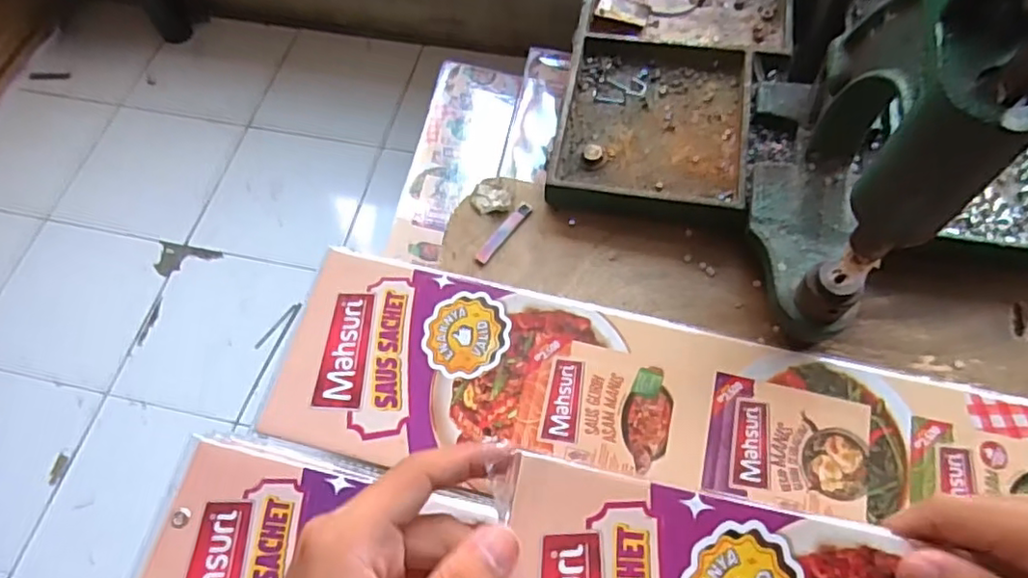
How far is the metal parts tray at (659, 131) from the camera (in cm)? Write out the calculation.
Opposite edges: (555, 143), (745, 143)
Actual size ≈ 13.5 cm
Size in the image = 745 - 555 = 190 px
Focal length ≈ 630 px
Depth = focal length × actual size / size in the image = 630 × 13.5 / 190 = 44.8 cm
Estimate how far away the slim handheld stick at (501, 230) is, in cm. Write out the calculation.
Opposite edges: (528, 204), (476, 262)
Actual size ≈ 5.3 cm
Size in the image = √((528 - 476)² + (262 - 204)²) = 78 px
Depth = focal length × actual size / size in the image = 630 × 5.3 / 78 = 42.8 cm
